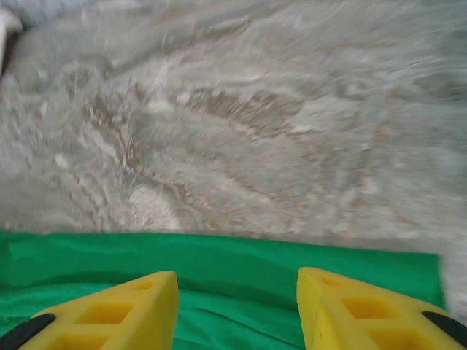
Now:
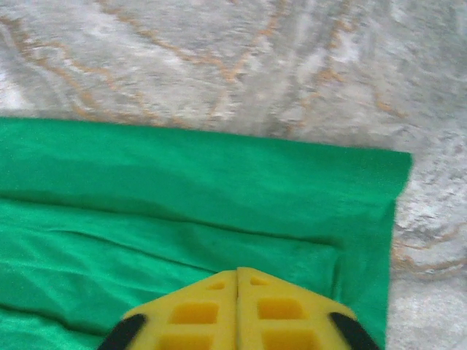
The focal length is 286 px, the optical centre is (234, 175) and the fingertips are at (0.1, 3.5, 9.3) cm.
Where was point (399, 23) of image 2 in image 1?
[400, 169]
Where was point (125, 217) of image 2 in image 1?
[237, 301]
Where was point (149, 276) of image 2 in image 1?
[252, 347]
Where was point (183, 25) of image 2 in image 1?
[270, 180]
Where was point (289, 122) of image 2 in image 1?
[339, 232]
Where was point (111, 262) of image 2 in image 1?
[226, 333]
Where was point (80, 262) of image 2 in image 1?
[205, 332]
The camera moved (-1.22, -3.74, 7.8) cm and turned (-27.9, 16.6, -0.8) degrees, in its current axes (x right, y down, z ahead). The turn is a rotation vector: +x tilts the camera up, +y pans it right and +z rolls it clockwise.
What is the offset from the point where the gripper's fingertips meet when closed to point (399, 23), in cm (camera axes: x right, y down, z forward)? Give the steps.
Match in image 1: (400, 169)
Lens distortion: small
Without the rotation = (400, 169) rotated by (27.9, -16.6, 0.8) degrees = (317, 27)
Parallax in x = 317 − 399 = -82 px
Pixels from centre = 317 − 234 = 83 px
Depth = (focal length × move right − pixels from centre × move ahead) / parallax = (286 × (-1.22) − 83 × 7.8) / (-82) = (-348.92 − 647.4) / (-82) = -996.32 / (-82) = 12.2 cm
Right of the camera = (x − centre x) × depth / focal length = (399 − 234) × 12.2 / 286 = 7.0 cm
Down from the camera = (y − centre y) × depth / focal length = (23 − 175) × 12.2 / 286 = -6.5 cm
Offset = (right, down, depth) − fingertips = (7.0, -6.5, 12.2) − (0.1, 3.5, 9.3) = (6.9, -10.0, 2.9) cm
Between the fingers? no
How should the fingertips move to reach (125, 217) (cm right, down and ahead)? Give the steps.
Match in image 1: (237, 301)
Lens distortion: small
Without the rotation = (237, 301) rotated by (27.9, -16.6, 0.8) degrees = (153, 155)
Parallax in y = 155 − 217 = -62 px
Pixels from centre = 155 − 175 = -20 px
Depth = (focal length × move down − pixels from centre × move ahead) / parallax = (286 × (-3.74) − (-20) × 7.8) / (-62) = (-1069.64 − (-156)) / (-62) = -913.64 / (-62) = 14.7 cm
Right of the camera = (x − centre x) × depth / focal length = (125 − 234) × 14.7 / 286 = -5.6 cm
Down from the camera = (y − centre y) × depth / focal length = (217 − 175) × 14.7 / 286 = 2.2 cm
Offset = (right, down, depth) − fingertips = (-5.6, 2.2, 14.7) − (0.1, 3.5, 9.3) = (-5.7, -1.3, 5.4) cm
Between the fingers? no
